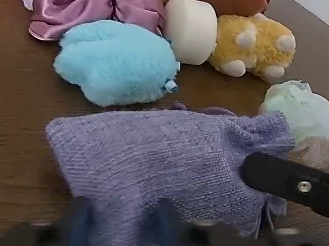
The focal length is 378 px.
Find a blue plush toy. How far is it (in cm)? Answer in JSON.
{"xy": [117, 62], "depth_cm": 24.8}
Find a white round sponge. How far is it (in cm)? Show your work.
Pixel: (192, 30)
Edge pixels: (163, 29), (216, 32)
Span in pixels = √((216 - 163)² + (32 - 29)²) = 53 px
Actual span ≈ 4.6 cm
Distance from the camera = focal length × actual span / span in pixels = 378 × 4.6 / 53 = 32.8 cm
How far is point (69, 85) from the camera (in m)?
0.264
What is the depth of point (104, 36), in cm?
26.8
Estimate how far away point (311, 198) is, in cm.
13.4
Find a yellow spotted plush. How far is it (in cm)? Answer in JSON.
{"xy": [255, 45], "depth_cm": 34.0}
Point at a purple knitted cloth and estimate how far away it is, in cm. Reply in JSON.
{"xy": [157, 165], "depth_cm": 15.7}
